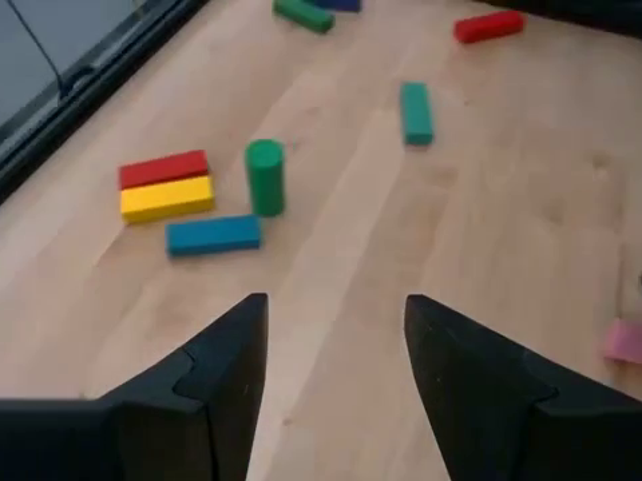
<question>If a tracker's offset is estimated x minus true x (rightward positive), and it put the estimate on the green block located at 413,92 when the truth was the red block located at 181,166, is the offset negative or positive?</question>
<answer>Positive.</answer>
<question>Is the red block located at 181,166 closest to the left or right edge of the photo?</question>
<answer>Left.</answer>
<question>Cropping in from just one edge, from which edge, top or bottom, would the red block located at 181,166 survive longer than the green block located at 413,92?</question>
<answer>Top.</answer>
